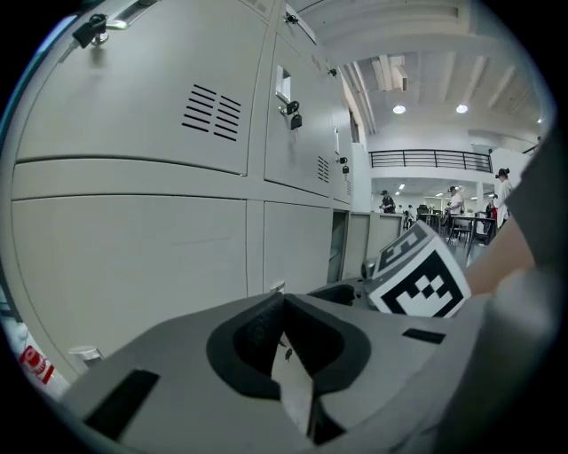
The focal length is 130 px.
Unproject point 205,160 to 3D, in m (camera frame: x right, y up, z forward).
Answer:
(-0.080, 0.067, 0.122)

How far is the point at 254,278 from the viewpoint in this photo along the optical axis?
0.620 feet

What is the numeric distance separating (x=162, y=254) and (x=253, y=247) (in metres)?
0.11

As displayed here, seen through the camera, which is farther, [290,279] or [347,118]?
[347,118]

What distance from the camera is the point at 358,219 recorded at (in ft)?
1.91

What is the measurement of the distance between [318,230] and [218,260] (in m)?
0.26

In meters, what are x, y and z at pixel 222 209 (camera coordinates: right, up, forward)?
(-0.068, 0.017, 0.144)

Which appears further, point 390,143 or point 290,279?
point 390,143

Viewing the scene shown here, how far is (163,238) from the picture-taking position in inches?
3.93

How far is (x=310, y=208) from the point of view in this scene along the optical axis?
297 mm

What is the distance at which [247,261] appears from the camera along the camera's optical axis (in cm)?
17.7

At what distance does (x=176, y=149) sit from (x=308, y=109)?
31.1cm

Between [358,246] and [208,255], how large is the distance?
0.64m

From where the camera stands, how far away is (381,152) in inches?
187.14

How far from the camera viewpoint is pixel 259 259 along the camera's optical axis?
0.636 ft

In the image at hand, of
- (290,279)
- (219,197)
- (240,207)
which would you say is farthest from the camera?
(290,279)

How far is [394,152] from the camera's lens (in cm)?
443.7

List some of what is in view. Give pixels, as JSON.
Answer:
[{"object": "plain closed door", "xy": [134, 258]}]
